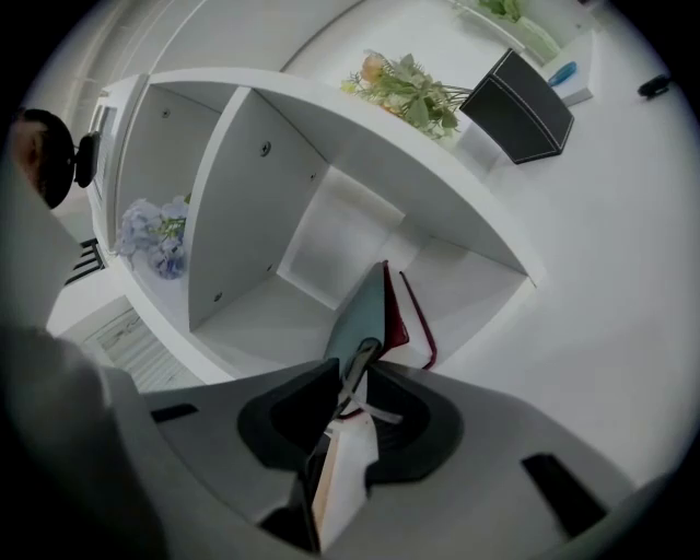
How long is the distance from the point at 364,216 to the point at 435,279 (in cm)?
18.0

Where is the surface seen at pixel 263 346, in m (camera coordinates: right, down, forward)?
(-0.126, 0.094, 0.205)

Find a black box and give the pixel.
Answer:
(521, 104)

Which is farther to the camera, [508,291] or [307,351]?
[307,351]

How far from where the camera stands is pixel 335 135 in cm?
10.3

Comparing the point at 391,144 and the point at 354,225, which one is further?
the point at 354,225

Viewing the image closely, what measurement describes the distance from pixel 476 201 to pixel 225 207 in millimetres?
189

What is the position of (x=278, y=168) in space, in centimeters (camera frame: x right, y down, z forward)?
(-8.2, -12.1, 15.2)

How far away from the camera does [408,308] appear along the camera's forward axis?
0.608ft

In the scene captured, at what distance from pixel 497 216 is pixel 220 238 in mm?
224

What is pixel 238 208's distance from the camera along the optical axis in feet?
0.450

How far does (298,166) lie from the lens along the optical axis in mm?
182

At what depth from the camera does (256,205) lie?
15.9 centimetres

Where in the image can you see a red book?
(417,319)

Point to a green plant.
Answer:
(410, 89)

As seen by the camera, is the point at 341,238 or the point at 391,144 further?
the point at 341,238

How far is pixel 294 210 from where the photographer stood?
25.9 centimetres

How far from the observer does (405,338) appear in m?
0.120

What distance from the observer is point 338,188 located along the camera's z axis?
292mm

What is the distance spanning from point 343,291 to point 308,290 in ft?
0.265

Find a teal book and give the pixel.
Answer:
(356, 317)
